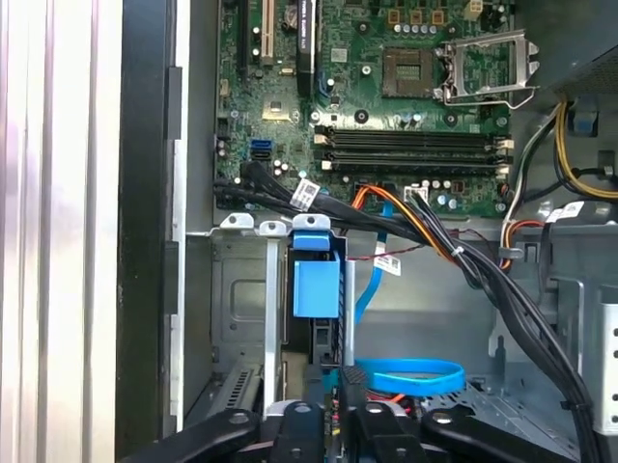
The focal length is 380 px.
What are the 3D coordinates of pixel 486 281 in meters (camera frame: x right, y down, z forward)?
(0.121, 0.030, 0.258)

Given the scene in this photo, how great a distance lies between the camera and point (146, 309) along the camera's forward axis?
0.160 meters

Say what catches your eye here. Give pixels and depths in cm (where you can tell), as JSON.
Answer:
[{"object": "motherboard", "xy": [385, 96], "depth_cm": 31.8}, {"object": "cage", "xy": [241, 289], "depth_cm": 33.0}, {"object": "blue cable", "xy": [409, 371]}, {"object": "disk", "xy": [318, 285], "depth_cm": 17.4}]

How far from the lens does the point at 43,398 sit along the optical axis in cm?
33.2

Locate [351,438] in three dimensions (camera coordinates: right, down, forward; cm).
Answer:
(1.4, 6.3, 11.9)

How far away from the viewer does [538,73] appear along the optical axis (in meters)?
0.292

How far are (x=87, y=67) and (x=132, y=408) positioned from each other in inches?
12.15

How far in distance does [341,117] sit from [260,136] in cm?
6.9

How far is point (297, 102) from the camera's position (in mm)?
317

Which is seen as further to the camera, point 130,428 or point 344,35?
point 344,35

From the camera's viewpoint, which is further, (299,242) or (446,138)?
(446,138)

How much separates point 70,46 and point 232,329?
28.8 centimetres

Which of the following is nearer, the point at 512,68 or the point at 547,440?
the point at 547,440

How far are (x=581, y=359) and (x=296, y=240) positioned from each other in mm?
194

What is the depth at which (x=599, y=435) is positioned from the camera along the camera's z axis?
0.636 feet

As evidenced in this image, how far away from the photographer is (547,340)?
0.724ft

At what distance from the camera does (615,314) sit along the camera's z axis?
17.4 cm

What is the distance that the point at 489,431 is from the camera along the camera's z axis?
0.105 m
